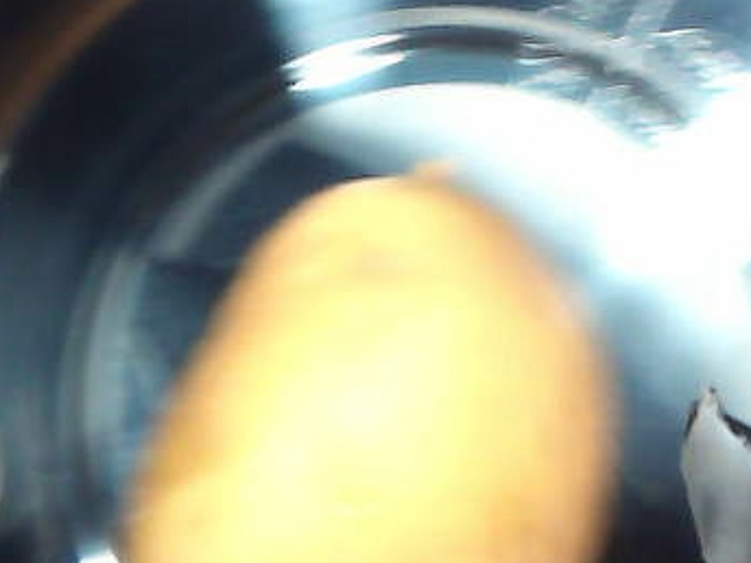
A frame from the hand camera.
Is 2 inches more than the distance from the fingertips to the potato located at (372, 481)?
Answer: yes
